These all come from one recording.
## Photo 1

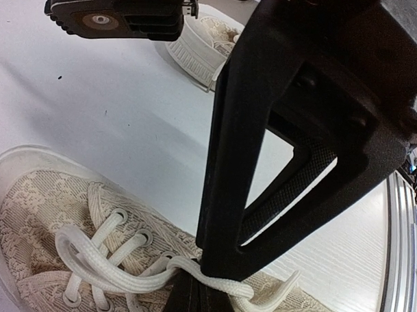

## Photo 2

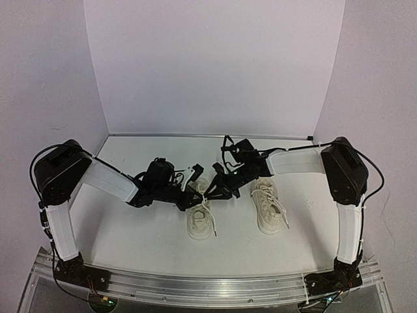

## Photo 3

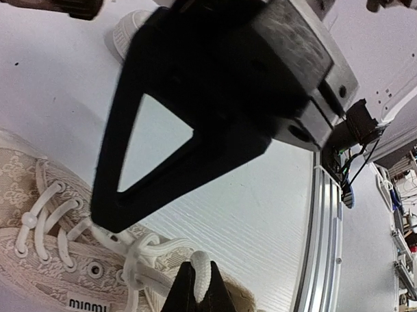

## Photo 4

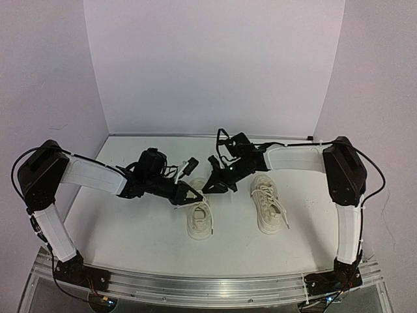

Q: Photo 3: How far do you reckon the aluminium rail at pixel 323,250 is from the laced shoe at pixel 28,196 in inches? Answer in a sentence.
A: It comes to 14.9 in.
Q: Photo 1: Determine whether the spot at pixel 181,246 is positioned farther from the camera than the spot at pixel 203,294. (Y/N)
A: Y
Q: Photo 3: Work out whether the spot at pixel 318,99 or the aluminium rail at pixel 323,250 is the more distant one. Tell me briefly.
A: The aluminium rail at pixel 323,250, by depth.
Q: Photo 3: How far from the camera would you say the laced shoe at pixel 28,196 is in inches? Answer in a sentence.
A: It's roughly 4.8 in from the lens.
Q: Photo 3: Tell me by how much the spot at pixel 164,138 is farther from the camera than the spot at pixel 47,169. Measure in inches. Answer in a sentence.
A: My estimate is 5.1 in.
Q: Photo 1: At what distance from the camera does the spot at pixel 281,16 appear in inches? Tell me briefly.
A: 2.1 in or so.
